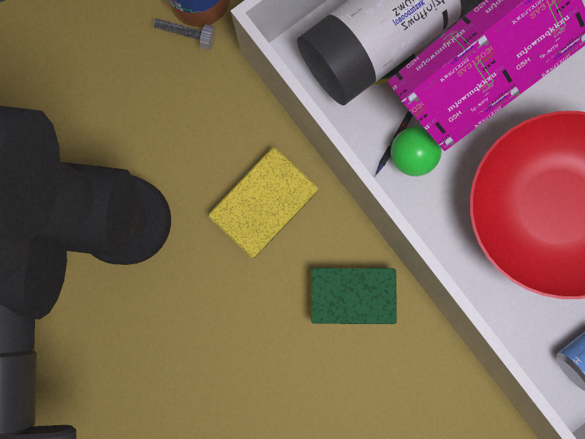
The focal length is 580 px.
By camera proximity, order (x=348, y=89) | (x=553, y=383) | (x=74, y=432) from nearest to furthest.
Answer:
(x=74, y=432) → (x=348, y=89) → (x=553, y=383)

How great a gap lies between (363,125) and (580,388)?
38.6 cm

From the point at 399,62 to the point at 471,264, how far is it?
24.8cm

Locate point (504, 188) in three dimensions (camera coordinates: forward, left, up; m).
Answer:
(0.631, -0.232, 0.034)

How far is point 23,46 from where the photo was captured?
70.4 centimetres

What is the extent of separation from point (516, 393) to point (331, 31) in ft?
1.376

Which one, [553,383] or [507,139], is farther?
[553,383]

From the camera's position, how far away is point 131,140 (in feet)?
2.280

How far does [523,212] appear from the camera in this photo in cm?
63.0

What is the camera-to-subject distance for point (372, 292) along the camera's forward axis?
646 mm

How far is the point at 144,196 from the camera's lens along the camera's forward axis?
0.654 m

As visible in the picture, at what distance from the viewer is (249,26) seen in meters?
0.581

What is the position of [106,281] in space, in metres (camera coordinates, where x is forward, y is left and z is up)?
(0.682, 0.220, -0.073)

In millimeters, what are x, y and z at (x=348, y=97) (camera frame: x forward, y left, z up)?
(612, -59, 129)

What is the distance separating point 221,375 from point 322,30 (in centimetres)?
40.2

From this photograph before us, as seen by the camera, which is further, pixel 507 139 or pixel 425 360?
pixel 425 360

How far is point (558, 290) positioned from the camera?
1.954 ft

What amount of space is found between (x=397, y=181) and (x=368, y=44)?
0.563 feet

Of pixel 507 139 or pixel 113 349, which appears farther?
pixel 113 349

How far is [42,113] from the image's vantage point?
0.345m

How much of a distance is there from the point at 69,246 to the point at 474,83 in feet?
1.345

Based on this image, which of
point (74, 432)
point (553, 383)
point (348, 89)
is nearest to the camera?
point (74, 432)

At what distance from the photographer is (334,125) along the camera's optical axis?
2.270ft
